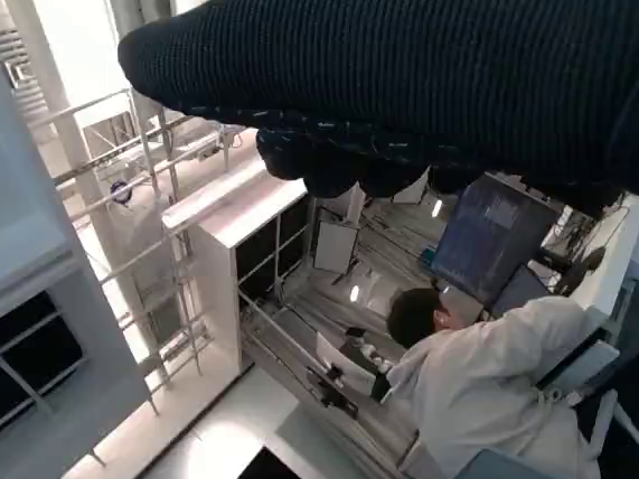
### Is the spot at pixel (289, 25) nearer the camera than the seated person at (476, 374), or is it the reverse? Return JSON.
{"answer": "spot at pixel (289, 25)"}

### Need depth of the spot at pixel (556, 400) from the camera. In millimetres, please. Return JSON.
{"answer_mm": 1040}

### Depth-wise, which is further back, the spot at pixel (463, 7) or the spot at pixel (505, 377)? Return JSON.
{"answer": "spot at pixel (505, 377)"}

